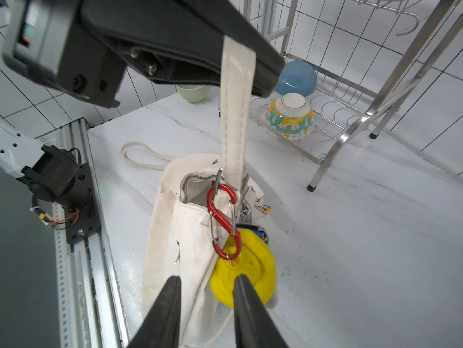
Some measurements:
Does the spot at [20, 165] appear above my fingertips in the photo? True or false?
true

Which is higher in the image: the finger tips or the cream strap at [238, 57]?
the cream strap at [238, 57]

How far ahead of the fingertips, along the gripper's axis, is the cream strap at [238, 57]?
2.4 cm

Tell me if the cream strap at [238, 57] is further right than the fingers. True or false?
true

